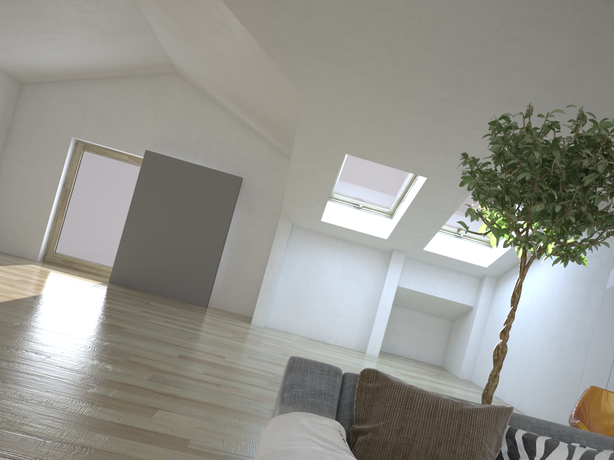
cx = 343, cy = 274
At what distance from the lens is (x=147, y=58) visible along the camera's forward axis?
8320 mm

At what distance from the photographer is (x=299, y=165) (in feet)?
22.3

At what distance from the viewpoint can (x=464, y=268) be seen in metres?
8.51

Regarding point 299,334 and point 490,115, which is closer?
point 490,115

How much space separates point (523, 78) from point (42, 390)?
14.5 ft

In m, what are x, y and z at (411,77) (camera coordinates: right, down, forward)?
(0.64, -1.86, 5.02)

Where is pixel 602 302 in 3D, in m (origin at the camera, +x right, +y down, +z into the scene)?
(2.78, 0.31, 5.70)

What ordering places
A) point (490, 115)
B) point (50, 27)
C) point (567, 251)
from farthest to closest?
1. point (50, 27)
2. point (490, 115)
3. point (567, 251)

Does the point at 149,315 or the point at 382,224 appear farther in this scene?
the point at 382,224

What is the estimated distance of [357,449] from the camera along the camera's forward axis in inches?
65.6

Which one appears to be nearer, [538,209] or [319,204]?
[538,209]

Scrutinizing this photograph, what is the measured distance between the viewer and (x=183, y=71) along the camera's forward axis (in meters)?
8.60

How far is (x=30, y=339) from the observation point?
152 inches

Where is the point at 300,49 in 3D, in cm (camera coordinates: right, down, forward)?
(-40, -211, 499)

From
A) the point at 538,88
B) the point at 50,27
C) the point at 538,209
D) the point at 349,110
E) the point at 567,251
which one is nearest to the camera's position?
the point at 538,209

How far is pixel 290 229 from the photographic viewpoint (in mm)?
8343

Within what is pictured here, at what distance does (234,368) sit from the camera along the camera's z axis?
475 cm

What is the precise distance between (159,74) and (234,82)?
9.05 feet

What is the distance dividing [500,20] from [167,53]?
568cm

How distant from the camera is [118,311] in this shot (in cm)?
606

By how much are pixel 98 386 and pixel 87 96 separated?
7.29m

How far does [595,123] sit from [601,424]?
2.76 meters

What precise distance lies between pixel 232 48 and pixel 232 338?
3254mm
